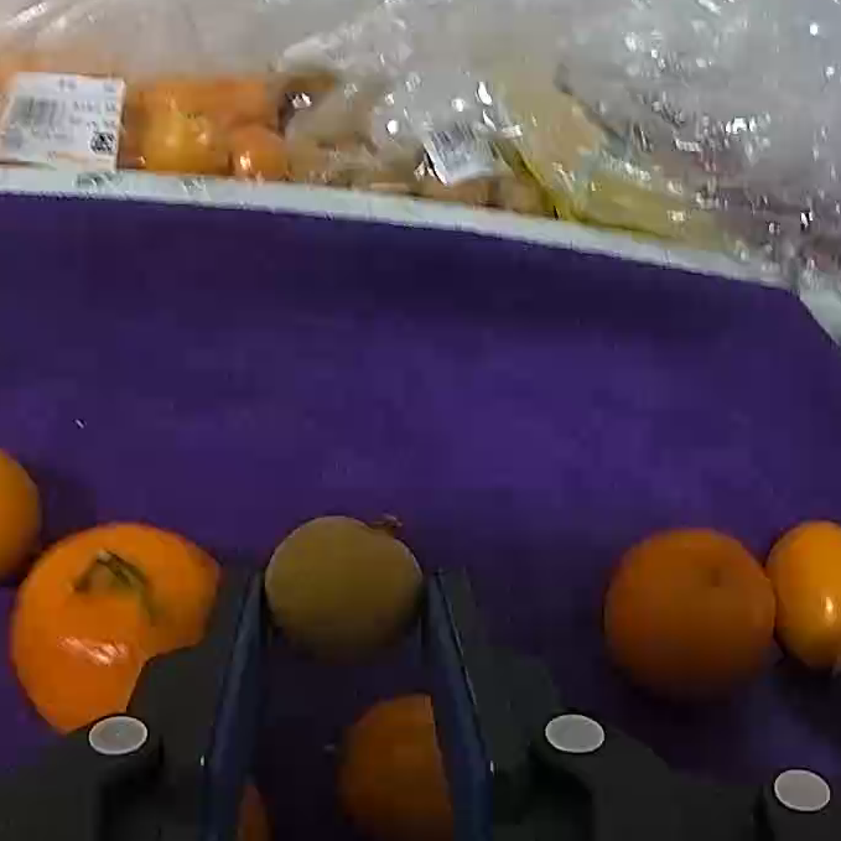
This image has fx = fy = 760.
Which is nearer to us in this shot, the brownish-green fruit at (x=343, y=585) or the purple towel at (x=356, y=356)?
the brownish-green fruit

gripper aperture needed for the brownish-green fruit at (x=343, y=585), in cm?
around 2.4 cm

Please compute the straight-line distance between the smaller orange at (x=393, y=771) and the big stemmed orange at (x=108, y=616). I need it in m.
around 0.054 m

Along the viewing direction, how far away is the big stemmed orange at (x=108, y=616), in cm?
around 11.7 cm

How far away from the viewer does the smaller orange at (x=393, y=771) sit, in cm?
around 11.7 cm

